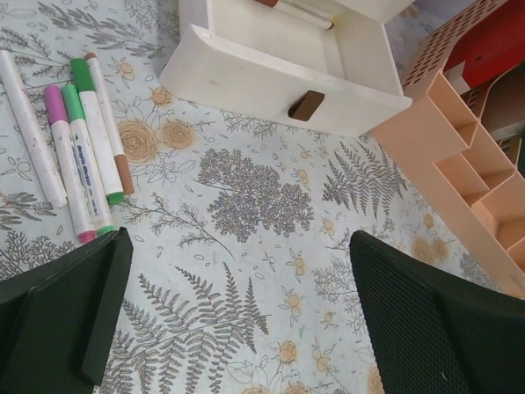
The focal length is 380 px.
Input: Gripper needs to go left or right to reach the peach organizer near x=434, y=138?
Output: Right
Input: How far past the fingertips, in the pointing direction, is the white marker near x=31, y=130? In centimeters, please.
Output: 11.9cm
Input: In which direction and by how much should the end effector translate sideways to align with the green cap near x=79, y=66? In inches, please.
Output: 5.1in to the left
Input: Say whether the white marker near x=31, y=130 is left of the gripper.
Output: Yes
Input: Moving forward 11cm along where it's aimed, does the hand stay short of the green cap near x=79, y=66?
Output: Yes
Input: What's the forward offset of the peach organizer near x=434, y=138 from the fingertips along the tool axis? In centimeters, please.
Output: 24.9cm
